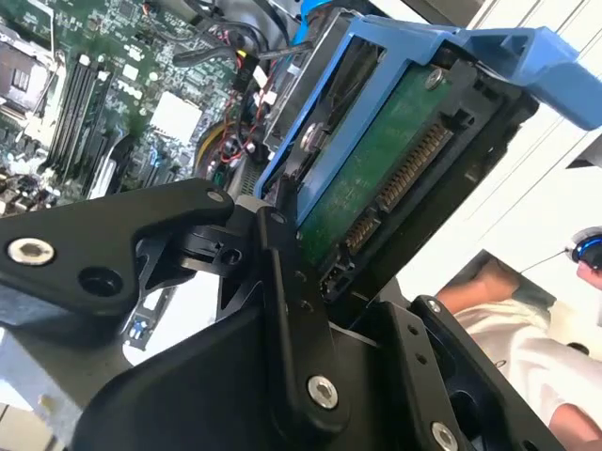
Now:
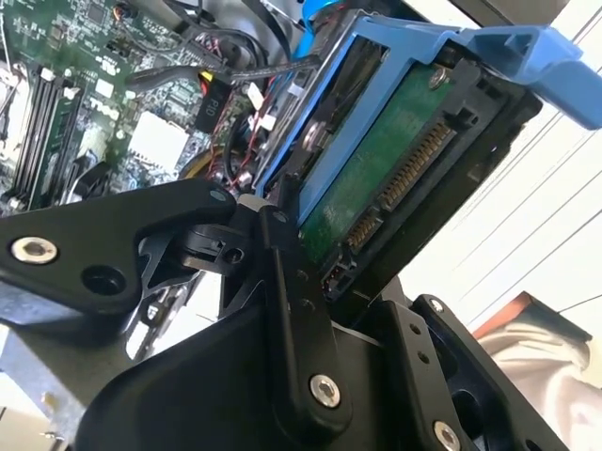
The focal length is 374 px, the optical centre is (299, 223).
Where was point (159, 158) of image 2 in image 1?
[176, 132]
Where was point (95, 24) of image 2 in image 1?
[124, 18]
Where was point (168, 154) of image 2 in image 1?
[184, 128]
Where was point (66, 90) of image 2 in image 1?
[100, 73]
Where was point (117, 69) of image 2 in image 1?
[141, 56]
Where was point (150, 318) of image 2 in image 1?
hidden
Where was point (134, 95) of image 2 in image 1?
[157, 77]
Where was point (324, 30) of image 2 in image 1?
[314, 23]
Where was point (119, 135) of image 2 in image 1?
[142, 112]
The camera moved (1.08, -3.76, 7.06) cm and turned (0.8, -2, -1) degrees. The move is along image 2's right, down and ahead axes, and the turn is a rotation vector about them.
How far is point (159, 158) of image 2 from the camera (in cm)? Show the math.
In image 1: (176, 132)
Lens distortion: small
With the camera's turn undone = (176, 132) rotated by (-0.8, 2, 1) degrees = (192, 136)
Parallax in x = 192 − 159 = 33 px
Pixels from centre = 192 − 299 = -107 px
Depth = (focal length × move right − pixels from centre × move ahead) ÷ parallax = (374 × 1.08 − (-107) × 7.06) ÷ 33 = (403.92 − (-755.42)) ÷ 33 = 1159.34 ÷ 33 = 35.1 cm
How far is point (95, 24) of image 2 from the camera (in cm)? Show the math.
In image 1: (124, 18)
Lens distortion: small
With the camera's turn undone = (124, 18) rotated by (-0.8, 2, 1) degrees = (144, 25)
Parallax in x = 144 − 95 = 49 px
Pixels from centre = 144 − 299 = -155 px
Depth = (focal length × move right − pixels from centre × move ahead) ÷ parallax = (374 × 1.08 − (-155) × 7.06) ÷ 49 = (403.92 − (-1094.3)) ÷ 49 = 1498.22 ÷ 49 = 30.6 cm
